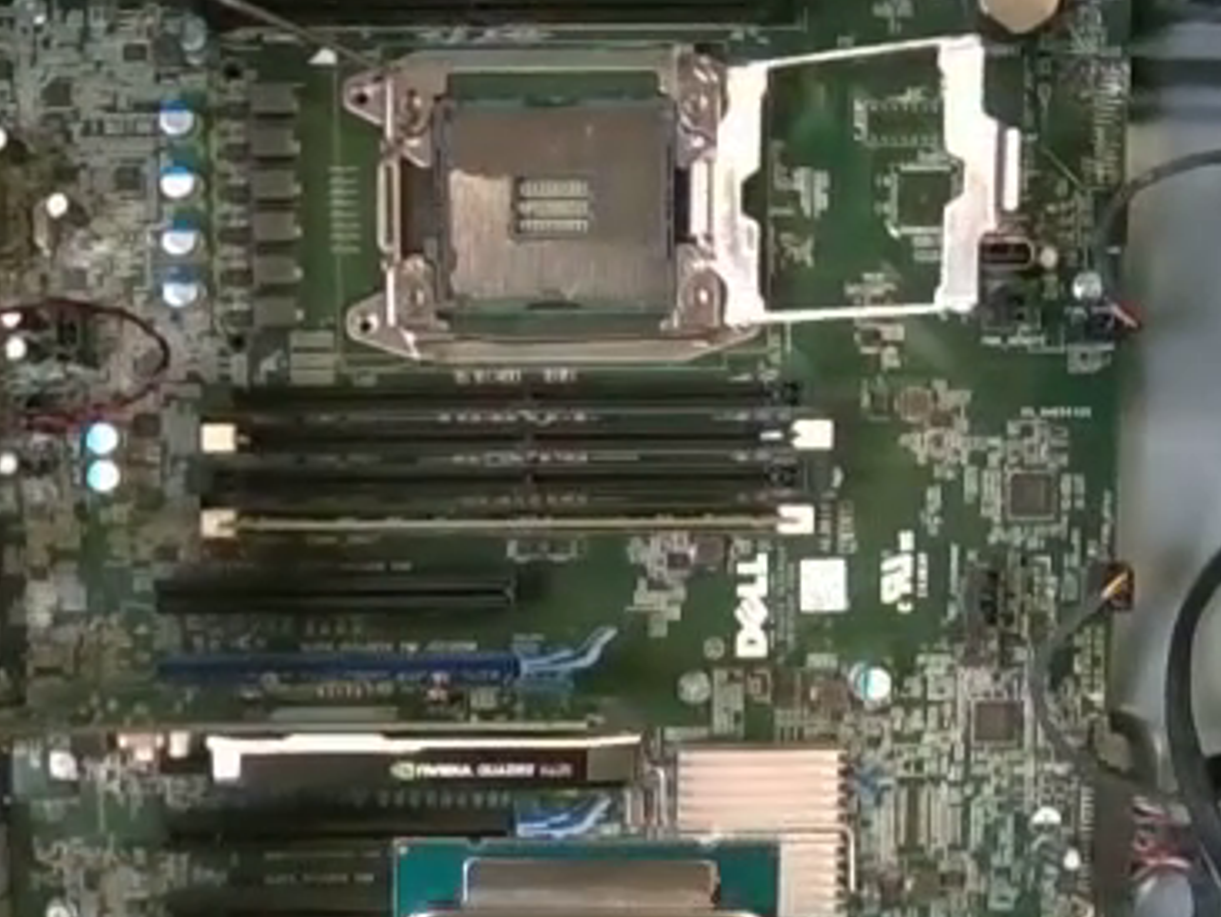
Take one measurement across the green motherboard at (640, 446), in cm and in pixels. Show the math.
Actual size ~ 27.7 cm
Opposite edges: (16, 474), (1112, 426)
Size in the image = sqrt((1112 - 16)**2 + (474 - 426)**2) = 1097 px
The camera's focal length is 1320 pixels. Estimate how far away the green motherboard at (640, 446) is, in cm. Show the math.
Distance from the camera = focal length * actual size / size in the image = 1320 * 27.7 / 1097 = 33.3 cm
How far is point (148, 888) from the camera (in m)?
0.34
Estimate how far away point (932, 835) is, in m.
0.34
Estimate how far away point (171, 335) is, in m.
0.33
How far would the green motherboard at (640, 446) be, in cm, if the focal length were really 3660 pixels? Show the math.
Distance from the camera = focal length * actual size / size in the image = 3660 * 27.7 / 1097 = 92.4 cm
